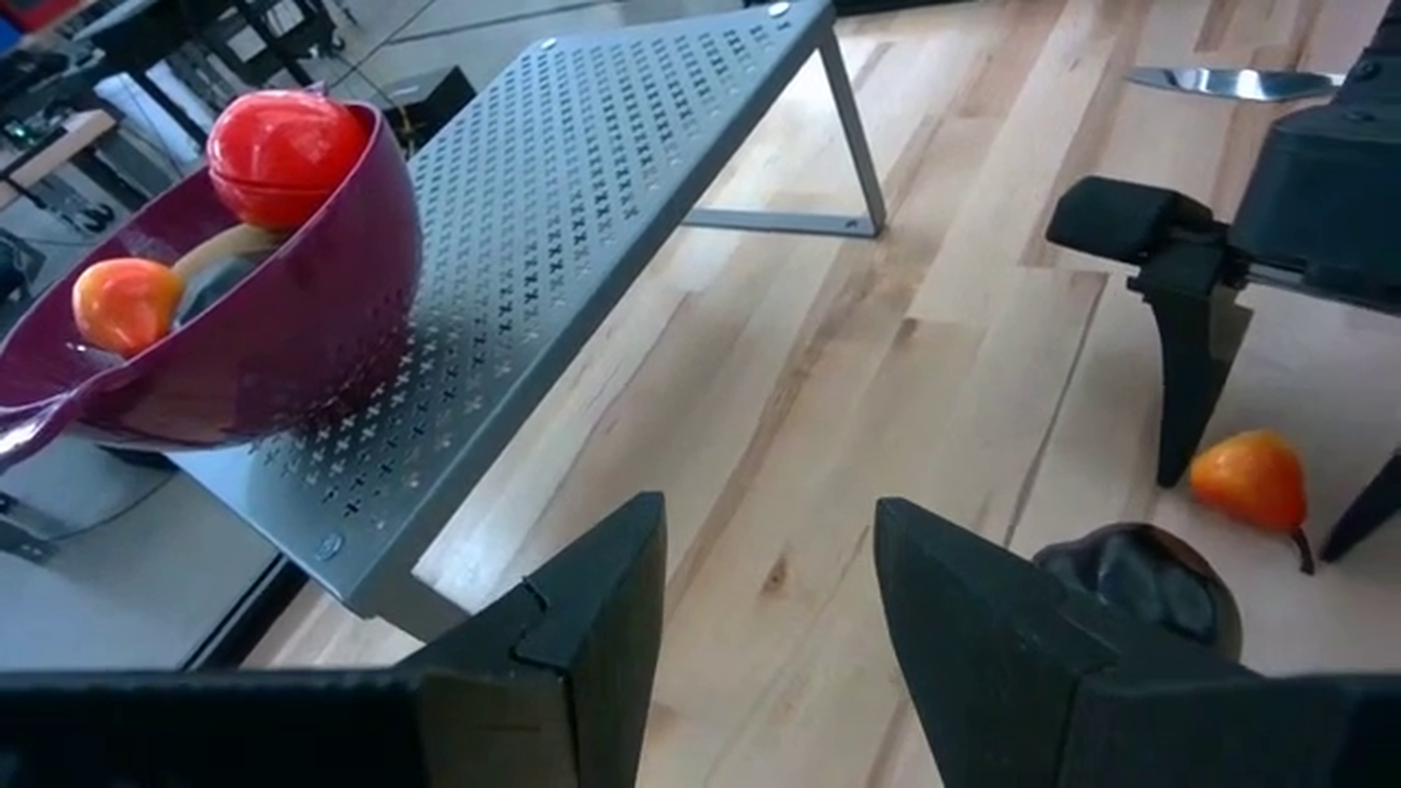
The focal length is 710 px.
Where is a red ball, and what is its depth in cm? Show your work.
Pixel: (287, 149)
Opposite edges: (225, 205), (332, 98)
Apparent size = √((332 - 225)² + (205 - 98)²) = 151 px
Actual size ≈ 5.4 cm
Distance = focal length · actual size / apparent size = 710 · 5.4 / 151 = 25.4 cm
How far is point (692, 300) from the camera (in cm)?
44.3
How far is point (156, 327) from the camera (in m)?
0.228
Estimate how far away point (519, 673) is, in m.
0.057
